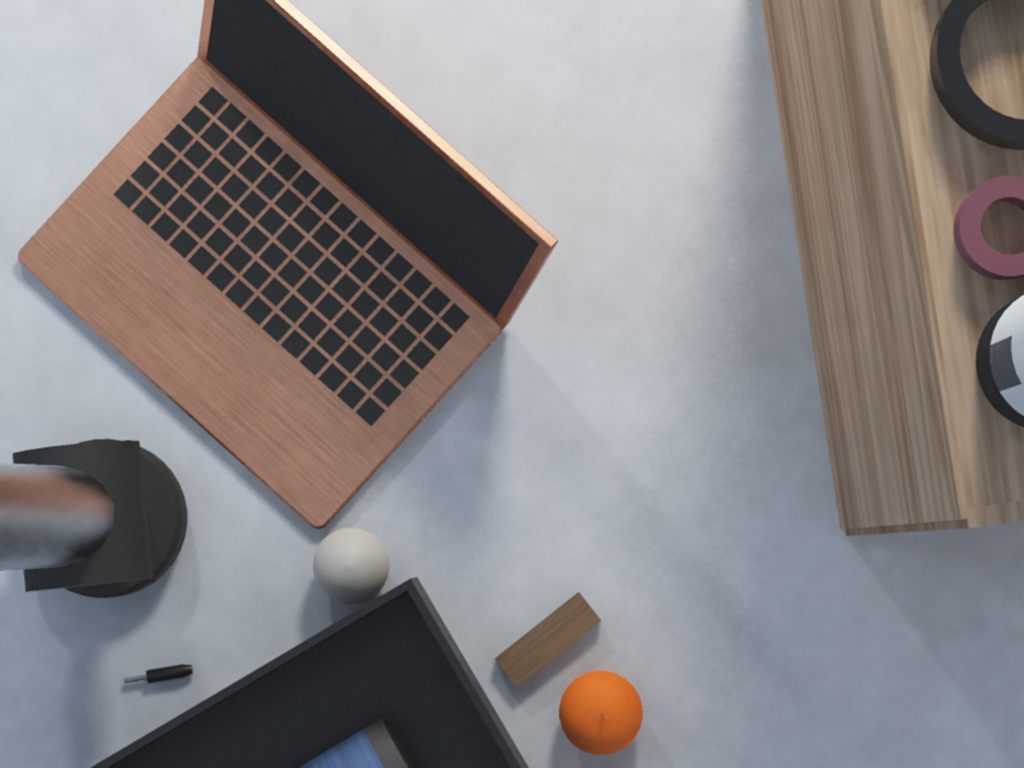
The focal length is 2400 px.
What's the camera's distance to the ball seen at column 351, row 565?
A: 3.66 m
B: 2.53 m
C: 1.75 m
D: 5.30 m
C
What's the camera's distance to the point at column 330, row 748?
A: 1.79 m
B: 2.94 m
A
What's the camera's distance to the block seen at column 548, row 639?
A: 1.17 m
B: 1.79 m
B
What's the camera's distance to the laptop seen at column 291, row 255?
A: 1.81 m
B: 1.21 m
A
What's the camera's distance to the plug seen at column 163, row 674?
A: 3.40 m
B: 1.79 m
B
What's the camera's distance to the point at column 235, row 390?
A: 1.07 m
B: 1.80 m
B
